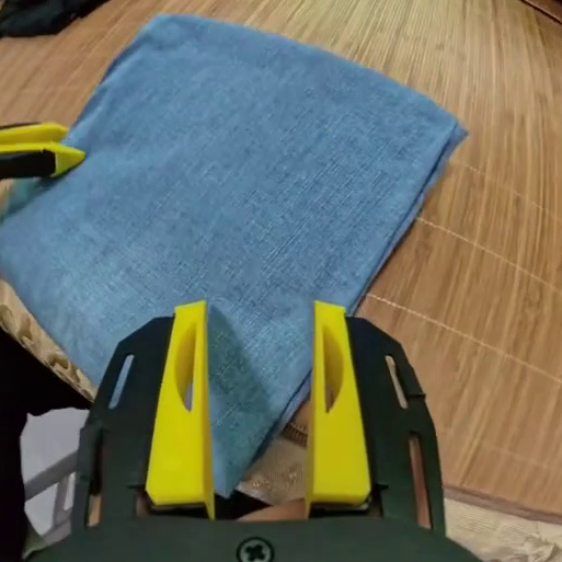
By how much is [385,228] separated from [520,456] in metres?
0.187

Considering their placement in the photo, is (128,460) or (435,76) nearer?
(128,460)

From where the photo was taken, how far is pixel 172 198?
0.634ft

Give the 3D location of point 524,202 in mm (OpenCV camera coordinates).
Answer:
(192, -68, 197)

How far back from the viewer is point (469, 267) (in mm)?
189

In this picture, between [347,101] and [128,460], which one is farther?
[347,101]

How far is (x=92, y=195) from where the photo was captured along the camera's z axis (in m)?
0.203

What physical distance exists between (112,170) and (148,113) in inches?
2.16

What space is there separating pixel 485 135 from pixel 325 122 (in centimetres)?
14.2

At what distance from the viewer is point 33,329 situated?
21.5 cm

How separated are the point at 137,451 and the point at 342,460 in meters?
0.050

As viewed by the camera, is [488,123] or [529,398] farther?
[488,123]

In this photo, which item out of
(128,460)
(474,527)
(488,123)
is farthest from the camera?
(488,123)

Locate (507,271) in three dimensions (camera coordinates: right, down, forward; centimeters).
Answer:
(16.2, -1.2, 18.7)

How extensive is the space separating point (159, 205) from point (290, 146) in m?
0.095

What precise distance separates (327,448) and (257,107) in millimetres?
219

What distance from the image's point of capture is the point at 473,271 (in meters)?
0.188

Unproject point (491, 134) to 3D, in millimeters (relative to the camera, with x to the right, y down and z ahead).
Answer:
(178, -129, 213)

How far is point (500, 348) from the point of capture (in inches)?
6.87

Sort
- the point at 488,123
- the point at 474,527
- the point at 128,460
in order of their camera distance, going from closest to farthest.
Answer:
the point at 128,460 < the point at 474,527 < the point at 488,123

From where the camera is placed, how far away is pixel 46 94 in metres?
0.284

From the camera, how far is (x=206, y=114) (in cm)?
20.8

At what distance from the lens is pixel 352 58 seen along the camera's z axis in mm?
243
